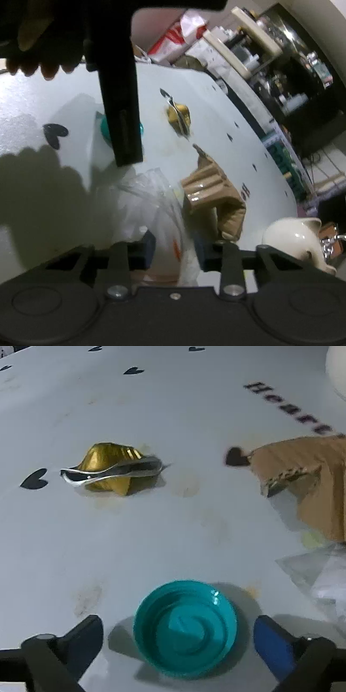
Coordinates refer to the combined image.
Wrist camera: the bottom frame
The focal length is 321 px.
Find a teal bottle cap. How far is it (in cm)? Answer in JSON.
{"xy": [186, 629], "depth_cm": 16.1}
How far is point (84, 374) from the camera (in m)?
0.388
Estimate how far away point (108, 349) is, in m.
0.448
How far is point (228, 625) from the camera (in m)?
0.153
